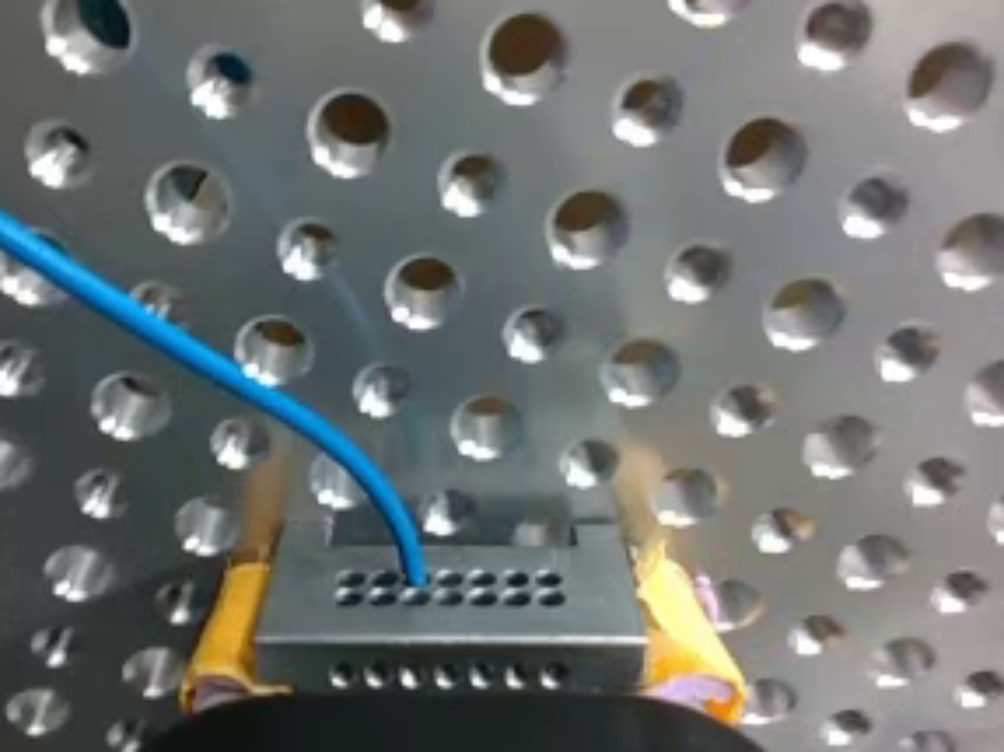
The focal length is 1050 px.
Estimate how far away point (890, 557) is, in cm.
14.6
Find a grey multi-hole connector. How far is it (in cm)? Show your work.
Location: (522, 620)
Endpoints: (264, 608), (638, 608)
Apparent size = 638 - 264 = 374 px
True size: about 4.1 cm
Distance = focal length * true size / apparent size = 1050 * 4.1 / 374 = 11.5 cm
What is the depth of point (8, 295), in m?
0.12
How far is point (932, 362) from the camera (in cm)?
12.9
